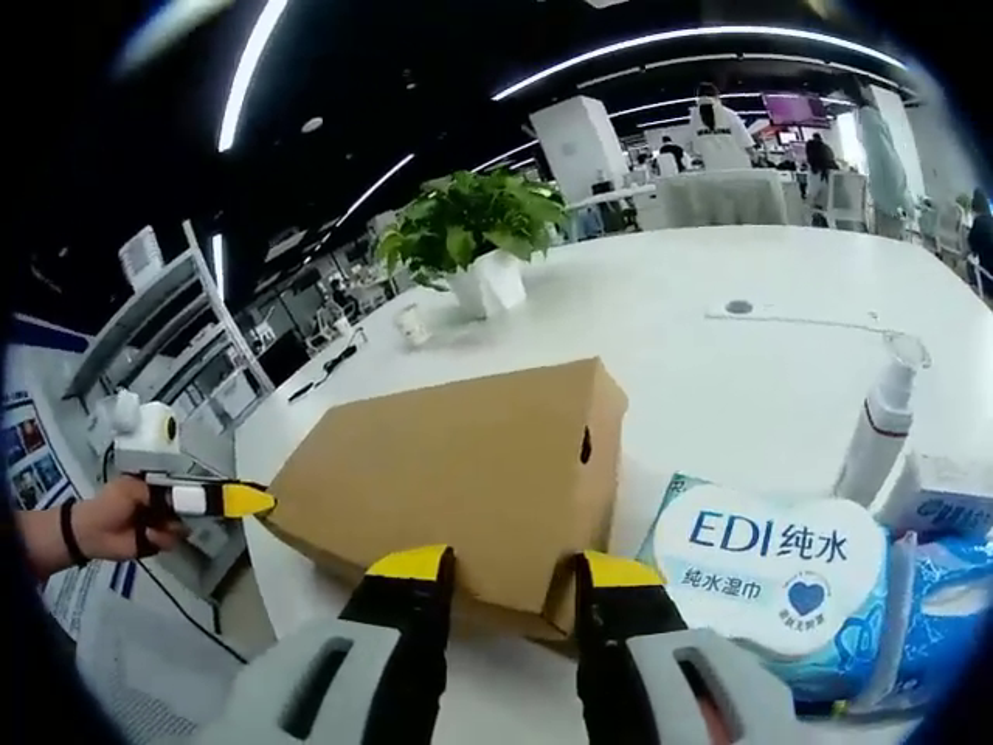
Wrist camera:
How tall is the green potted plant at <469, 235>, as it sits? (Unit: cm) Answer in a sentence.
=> It stands 27.1 cm high.
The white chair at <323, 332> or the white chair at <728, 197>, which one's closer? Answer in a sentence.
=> The white chair at <728, 197> is nearer.
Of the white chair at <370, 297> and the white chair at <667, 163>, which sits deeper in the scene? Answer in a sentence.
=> It would be the white chair at <370, 297>.
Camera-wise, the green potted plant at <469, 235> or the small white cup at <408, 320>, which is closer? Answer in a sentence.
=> The green potted plant is closer to the camera.
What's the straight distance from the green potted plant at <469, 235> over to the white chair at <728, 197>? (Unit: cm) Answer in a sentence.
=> I get 83.7 cm.
